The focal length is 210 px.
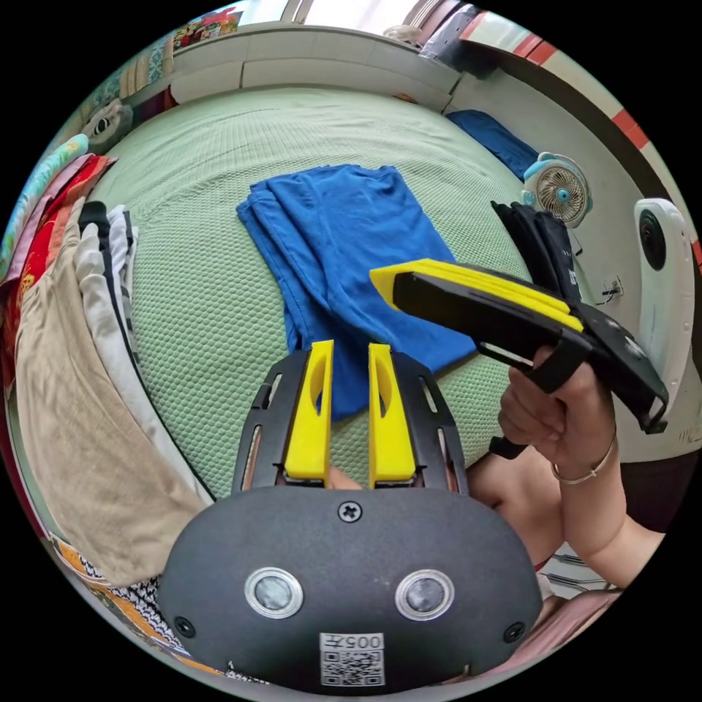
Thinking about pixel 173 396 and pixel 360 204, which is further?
pixel 360 204

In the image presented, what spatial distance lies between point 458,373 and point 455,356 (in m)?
0.030

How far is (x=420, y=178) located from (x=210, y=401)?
0.606 meters

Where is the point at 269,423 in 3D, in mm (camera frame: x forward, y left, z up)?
(76, 35, -27)

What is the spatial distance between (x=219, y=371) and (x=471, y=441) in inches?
14.40

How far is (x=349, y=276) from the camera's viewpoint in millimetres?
246

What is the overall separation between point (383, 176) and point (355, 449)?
472 millimetres

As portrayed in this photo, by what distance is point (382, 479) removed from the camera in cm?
6.4

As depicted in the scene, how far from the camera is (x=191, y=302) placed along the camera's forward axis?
206 millimetres

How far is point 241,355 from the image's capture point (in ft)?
0.710

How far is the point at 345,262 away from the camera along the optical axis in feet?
0.822

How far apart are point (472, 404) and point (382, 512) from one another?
0.301 meters

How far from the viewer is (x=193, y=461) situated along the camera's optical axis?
178 mm

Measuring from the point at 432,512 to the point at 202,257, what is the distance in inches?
13.44

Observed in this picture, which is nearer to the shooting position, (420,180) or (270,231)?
(270,231)

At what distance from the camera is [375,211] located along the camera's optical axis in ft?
0.951

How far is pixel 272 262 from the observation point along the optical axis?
0.771 ft

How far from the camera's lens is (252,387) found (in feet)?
0.705

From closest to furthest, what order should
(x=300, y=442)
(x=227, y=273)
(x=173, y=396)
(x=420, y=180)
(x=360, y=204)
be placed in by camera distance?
1. (x=300, y=442)
2. (x=173, y=396)
3. (x=227, y=273)
4. (x=360, y=204)
5. (x=420, y=180)

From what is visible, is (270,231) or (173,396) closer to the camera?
(173,396)

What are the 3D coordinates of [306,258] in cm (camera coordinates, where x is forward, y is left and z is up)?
(23.7, 6.2, 12.2)

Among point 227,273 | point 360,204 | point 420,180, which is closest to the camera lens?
point 227,273

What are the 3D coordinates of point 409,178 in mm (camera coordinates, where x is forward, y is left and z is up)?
(358, -124, 409)
